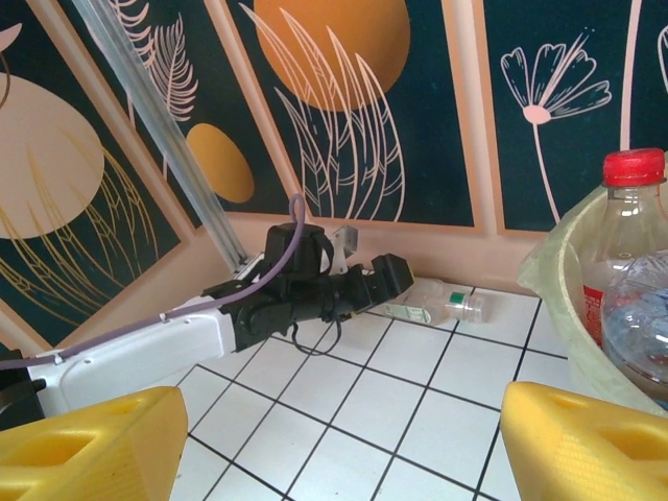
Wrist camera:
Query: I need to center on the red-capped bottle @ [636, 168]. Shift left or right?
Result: right
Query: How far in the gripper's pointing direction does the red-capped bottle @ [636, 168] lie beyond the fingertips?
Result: 16.8 centimeters
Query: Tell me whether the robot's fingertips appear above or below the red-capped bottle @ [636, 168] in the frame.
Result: below
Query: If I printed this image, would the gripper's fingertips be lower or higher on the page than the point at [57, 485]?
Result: higher
